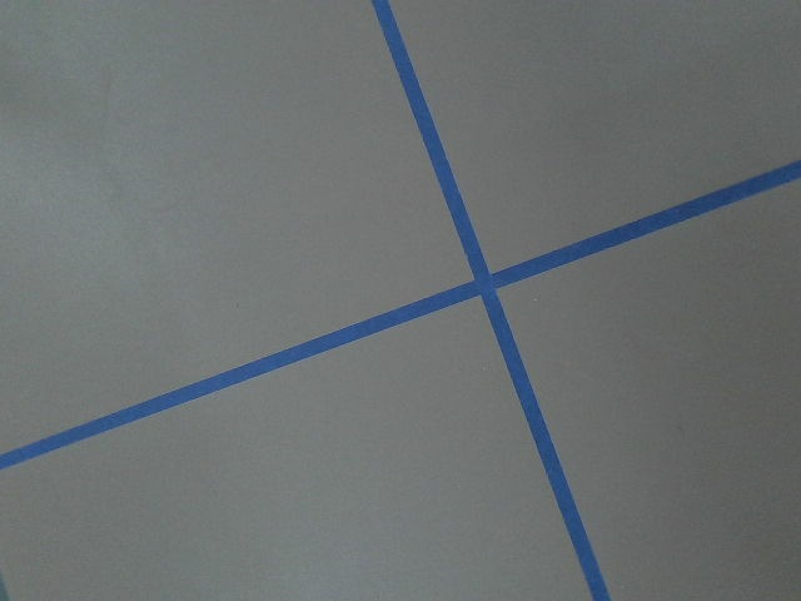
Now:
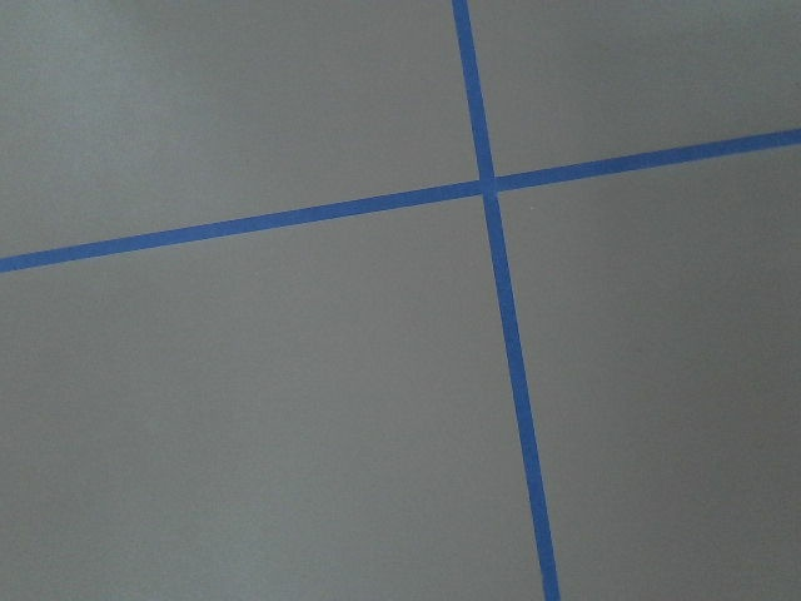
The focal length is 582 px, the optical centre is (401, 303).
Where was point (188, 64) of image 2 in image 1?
[157, 219]
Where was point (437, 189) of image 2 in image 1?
[433, 298]
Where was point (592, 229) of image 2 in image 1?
[603, 309]
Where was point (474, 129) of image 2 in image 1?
[458, 228]
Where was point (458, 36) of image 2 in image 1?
[422, 135]
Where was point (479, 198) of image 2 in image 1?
[479, 299]
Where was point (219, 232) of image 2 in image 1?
[224, 383]
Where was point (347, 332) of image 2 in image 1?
[372, 461]
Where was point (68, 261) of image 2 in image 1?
[85, 438]
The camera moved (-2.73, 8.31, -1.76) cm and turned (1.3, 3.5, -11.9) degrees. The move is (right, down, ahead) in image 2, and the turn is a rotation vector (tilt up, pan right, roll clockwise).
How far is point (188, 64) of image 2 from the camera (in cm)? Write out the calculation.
Match in image 1: (157, 219)
Lens distortion: small
With the camera's turn undone = (157, 219) rotated by (-1.3, -3.5, 11.9) degrees = (137, 177)
Disparity in y = 177 − 64 = 113 px
Pixels from centre = 177 − 303 = -126 px
Depth = (focal length × move down − pixels from centre × move ahead) / disparity = (582 × 8.31 − (-126) × (-1.76)) / 113 = (4836.42 − 221.76) / 113 = 4614.66 / 113 = 40.8 cm
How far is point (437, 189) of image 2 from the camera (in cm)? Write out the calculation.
Match in image 1: (433, 298)
Lens distortion: small
With the camera's turn undone = (433, 298) rotated by (-1.3, -3.5, 11.9) degrees = (397, 314)
Disparity in y = 314 − 189 = 125 px
Pixels from centre = 314 − 303 = 11 px
Depth = (focal length × move down − pixels from centre × move ahead) / disparity = (582 × 8.31 − 11 × (-1.76)) / 125 = (4836.42 − (-19.36)) / 125 = 4855.78 / 125 = 38.8 cm
